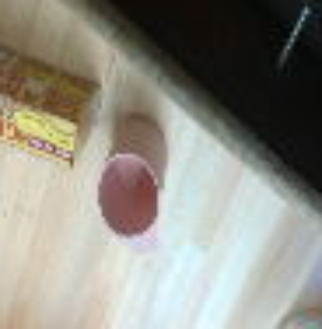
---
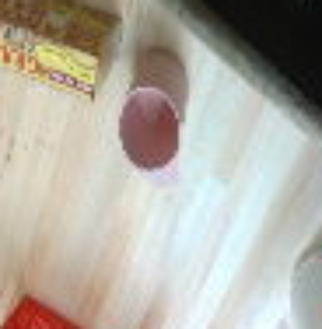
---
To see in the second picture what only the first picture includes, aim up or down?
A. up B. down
A.
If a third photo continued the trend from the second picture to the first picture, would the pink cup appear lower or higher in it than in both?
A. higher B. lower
B.
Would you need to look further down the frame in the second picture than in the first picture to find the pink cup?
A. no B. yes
A.
